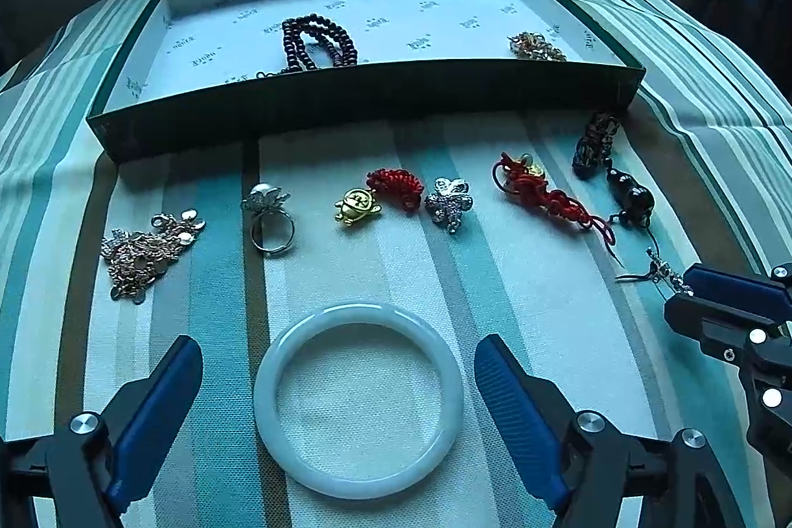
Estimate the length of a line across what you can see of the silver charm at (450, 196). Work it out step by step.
Real span ~ 2.2 cm
Opposite edges: (434, 222), (462, 179)
Apparent span = sqrt((462 - 434)**2 + (222 - 179)**2) = 51 px
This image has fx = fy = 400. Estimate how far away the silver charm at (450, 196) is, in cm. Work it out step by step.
Depth = focal length * real span / apparent span = 400 * 2.2 / 51 = 17.3 cm
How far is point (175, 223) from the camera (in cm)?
17.1
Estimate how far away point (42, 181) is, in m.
0.195
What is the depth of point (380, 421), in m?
0.124
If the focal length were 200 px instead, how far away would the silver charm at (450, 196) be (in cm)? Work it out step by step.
Depth = focal length * real span / apparent span = 200 * 2.2 / 51 = 8.6 cm
